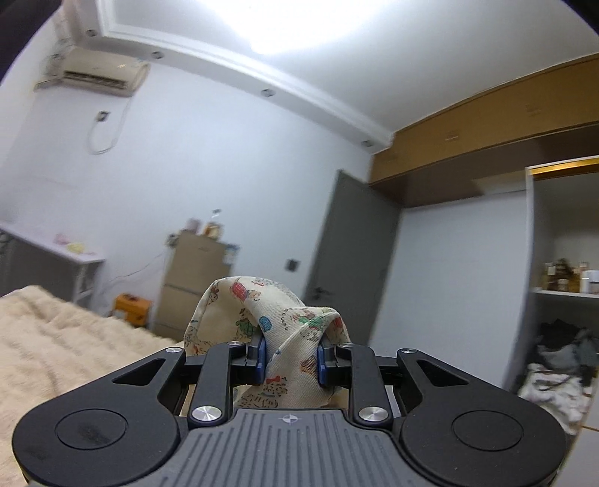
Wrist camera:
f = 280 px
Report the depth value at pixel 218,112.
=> approx. 202.5 cm
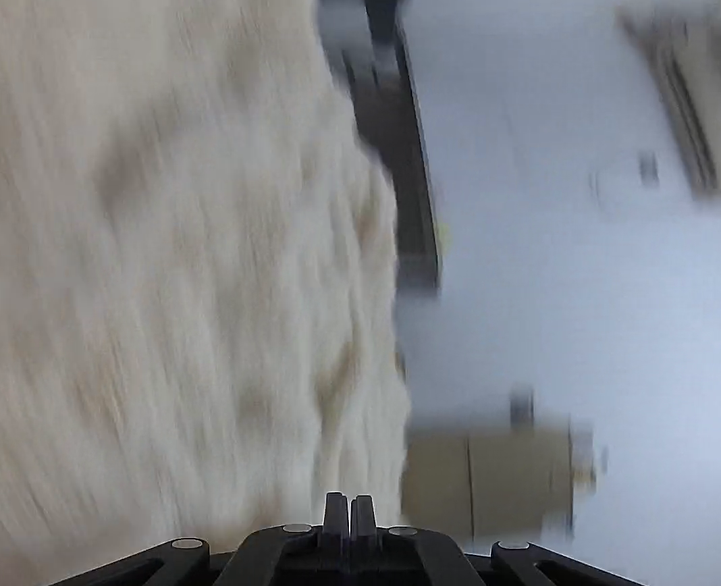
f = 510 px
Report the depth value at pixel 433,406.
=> approx. 194.9 cm
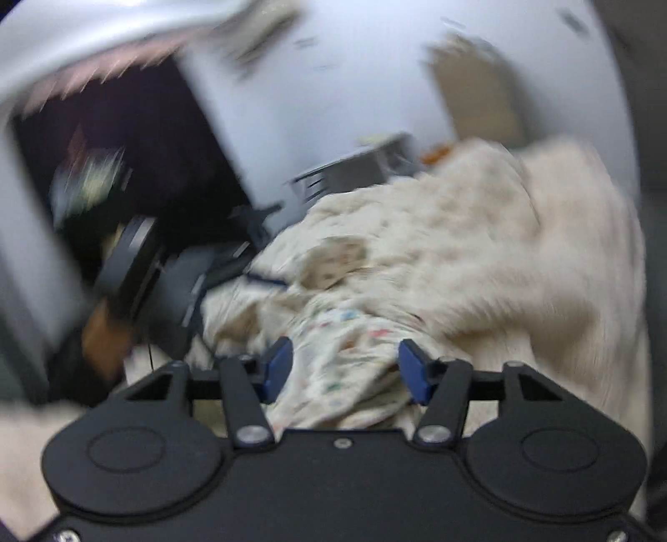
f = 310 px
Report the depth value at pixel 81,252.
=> approx. 126.5 cm
